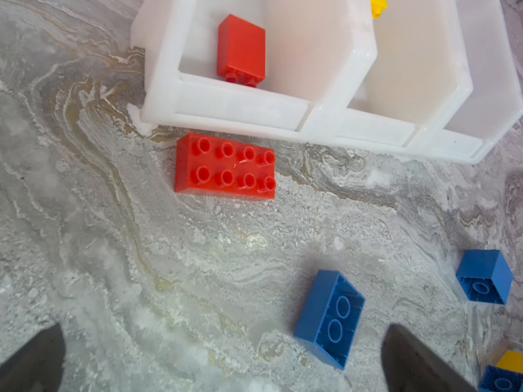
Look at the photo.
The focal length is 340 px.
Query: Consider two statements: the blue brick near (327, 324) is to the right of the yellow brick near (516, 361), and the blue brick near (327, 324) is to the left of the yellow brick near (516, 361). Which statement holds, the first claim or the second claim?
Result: The second claim.
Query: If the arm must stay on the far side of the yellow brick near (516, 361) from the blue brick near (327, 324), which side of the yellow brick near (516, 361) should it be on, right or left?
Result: Right.
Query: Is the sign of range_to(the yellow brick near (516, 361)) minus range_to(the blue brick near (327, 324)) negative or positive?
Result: Positive.
